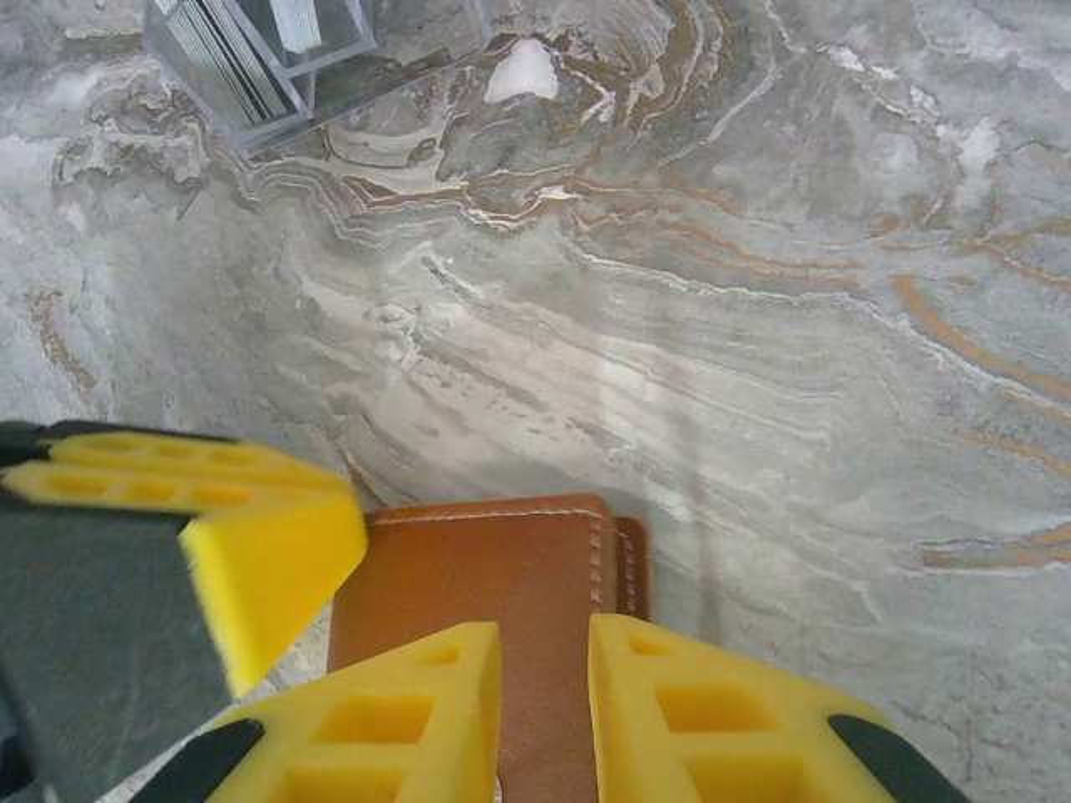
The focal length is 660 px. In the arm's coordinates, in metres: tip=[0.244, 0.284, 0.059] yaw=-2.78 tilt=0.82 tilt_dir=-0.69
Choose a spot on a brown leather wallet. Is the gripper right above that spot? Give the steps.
Brown leather wallet: at (526, 564)
Spot straight below the gripper: (646, 624)
Gap right in the image ~ -0.018 m
Gap up in the image ~ 0.011 m
Image right, in the arm's axes = (cos(yaw), sin(yaw)) = (cos(-2.78), sin(-2.78)) = (-0.935, -0.354)
Image up, in the arm's axes = (-sin(yaw), cos(yaw)) = (0.354, -0.935)
Move = gap right * image right + gap up * image up = -0.018 * (-0.935, -0.354) + 0.011 * (0.354, -0.935) = (0.021, -0.004) m
Target = tip + move = (0.244, 0.284) + (0.021, -0.004) = (0.265, 0.280) m
Distance to move = sqrt(0.021**2 + (-0.004)**2) = 0.021 m
Lined up (within 0.02 m)? 0.021 >= 0.02, so no
